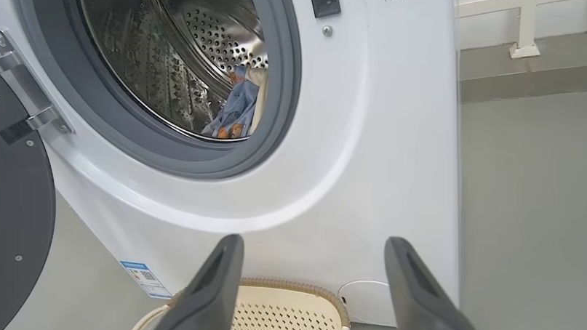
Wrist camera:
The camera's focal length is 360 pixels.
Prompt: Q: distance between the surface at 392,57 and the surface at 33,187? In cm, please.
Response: 44

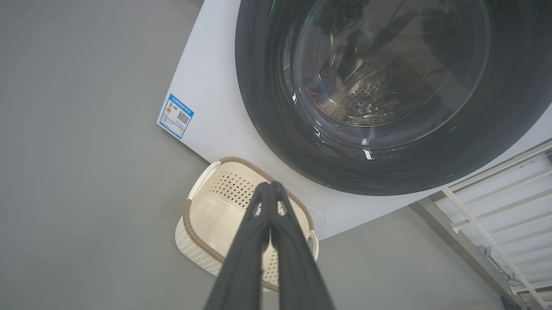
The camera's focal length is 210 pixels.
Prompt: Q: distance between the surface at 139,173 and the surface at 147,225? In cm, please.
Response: 12

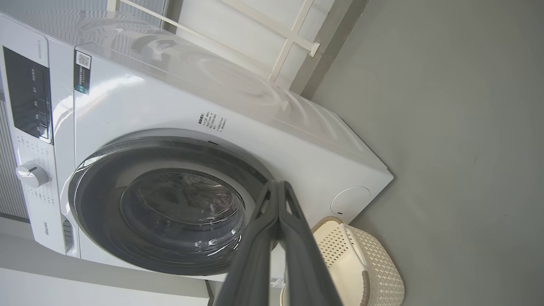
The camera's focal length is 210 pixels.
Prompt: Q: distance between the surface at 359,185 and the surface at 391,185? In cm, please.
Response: 9

